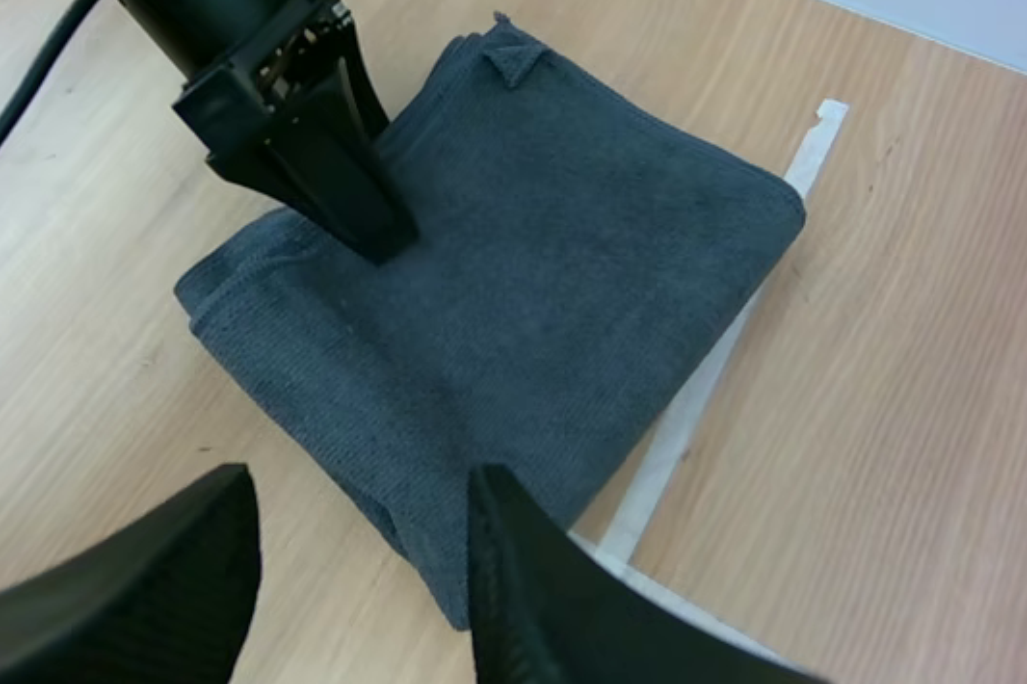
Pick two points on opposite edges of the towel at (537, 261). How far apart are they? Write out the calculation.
Actual size ≈ 20.5 cm
Opposite edges: (316, 459), (681, 133)
Size in pixels = √((681 − 316)² + (459 − 133)²) = 489 px
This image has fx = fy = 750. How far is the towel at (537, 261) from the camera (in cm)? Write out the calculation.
Distance = focal length × actual size ÷ size in pixels = 750 × 20.5 ÷ 489 = 31.4 cm
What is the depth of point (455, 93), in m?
0.34
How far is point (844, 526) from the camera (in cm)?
28.0
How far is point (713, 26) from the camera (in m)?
0.38
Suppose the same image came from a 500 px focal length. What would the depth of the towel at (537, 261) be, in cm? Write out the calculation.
Distance = focal length × actual size ÷ size in pixels = 500 × 20.5 ÷ 489 = 21.0 cm
